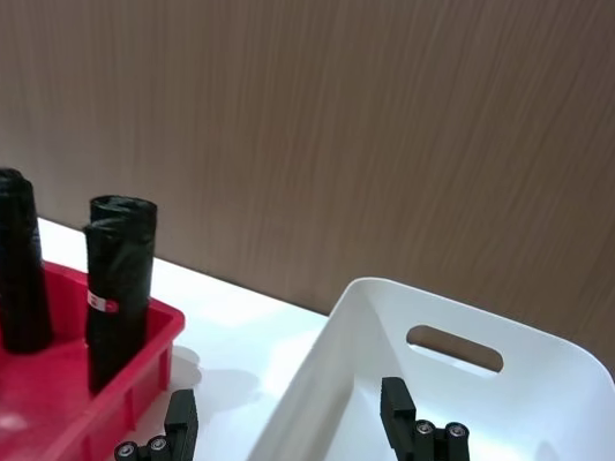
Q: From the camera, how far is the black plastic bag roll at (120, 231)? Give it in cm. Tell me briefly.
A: Somewhere near 31.0 centimeters.
